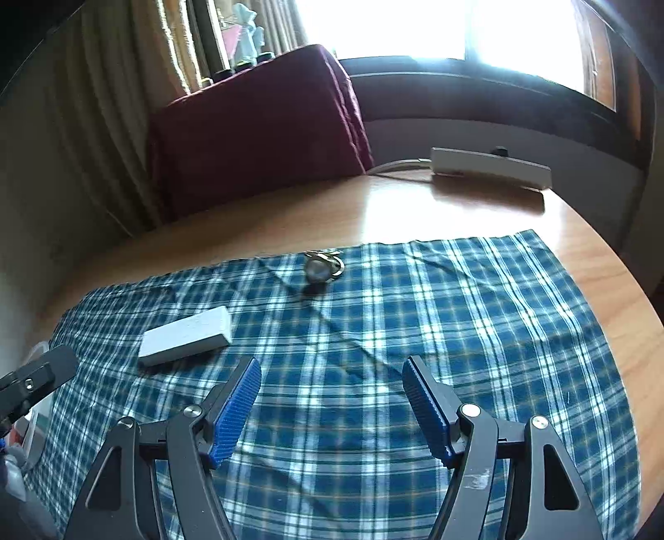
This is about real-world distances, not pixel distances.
* **the point at column 423, row 286–the point at column 355, row 418 distance:** 111 millimeters.
* **the point at column 355, row 418/the point at column 423, row 286 farther from lens:** The point at column 423, row 286.
* **direct distance the point at column 517, row 324–the point at column 420, row 125:** 500 millimeters.
* **the point at column 244, row 447 to the point at column 266, row 304 straight line:** 114 millimeters.
* **nearer of the point at column 420, row 125 and the point at column 517, row 324:** The point at column 517, row 324.
* **the point at column 462, row 394 depth estimate:** 124 millimeters.
* **the point at column 266, row 304 depth value:** 204 millimeters.
